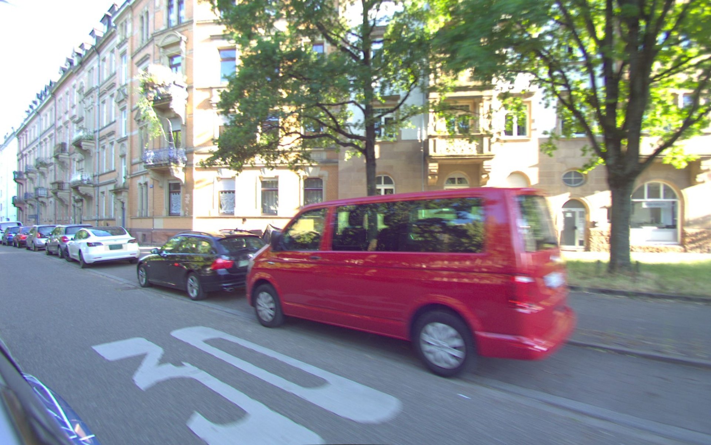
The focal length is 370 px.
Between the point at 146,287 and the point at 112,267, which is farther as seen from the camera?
the point at 112,267

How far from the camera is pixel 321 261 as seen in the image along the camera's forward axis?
4853 mm

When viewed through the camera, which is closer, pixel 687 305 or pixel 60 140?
pixel 687 305

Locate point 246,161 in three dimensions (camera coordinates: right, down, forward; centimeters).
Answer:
(-444, -251, 1586)

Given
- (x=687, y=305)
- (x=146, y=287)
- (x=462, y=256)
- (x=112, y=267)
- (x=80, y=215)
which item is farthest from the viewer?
(x=80, y=215)

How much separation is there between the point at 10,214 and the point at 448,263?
85.6 m

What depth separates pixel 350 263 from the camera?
4542 millimetres

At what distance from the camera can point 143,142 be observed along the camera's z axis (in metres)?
24.3

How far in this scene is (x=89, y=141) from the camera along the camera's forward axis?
31065 mm

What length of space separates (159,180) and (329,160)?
412 inches

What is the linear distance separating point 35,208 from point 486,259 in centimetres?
6348

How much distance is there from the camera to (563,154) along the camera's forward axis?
736 inches

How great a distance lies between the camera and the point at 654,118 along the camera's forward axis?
1352cm

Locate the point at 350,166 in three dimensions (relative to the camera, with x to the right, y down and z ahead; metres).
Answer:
(0.05, -2.83, 19.82)

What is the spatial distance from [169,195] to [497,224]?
22779 mm

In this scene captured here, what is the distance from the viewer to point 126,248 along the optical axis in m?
13.8

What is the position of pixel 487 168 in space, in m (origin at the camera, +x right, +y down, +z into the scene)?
(6.66, -2.49, 17.96)

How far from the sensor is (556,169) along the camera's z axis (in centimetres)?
1869

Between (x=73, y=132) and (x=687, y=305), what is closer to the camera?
(x=687, y=305)

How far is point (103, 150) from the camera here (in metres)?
30.7

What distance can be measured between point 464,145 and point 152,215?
1891 cm

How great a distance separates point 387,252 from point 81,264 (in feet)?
44.7

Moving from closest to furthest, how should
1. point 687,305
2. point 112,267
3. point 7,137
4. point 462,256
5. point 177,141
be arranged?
point 462,256, point 687,305, point 112,267, point 177,141, point 7,137
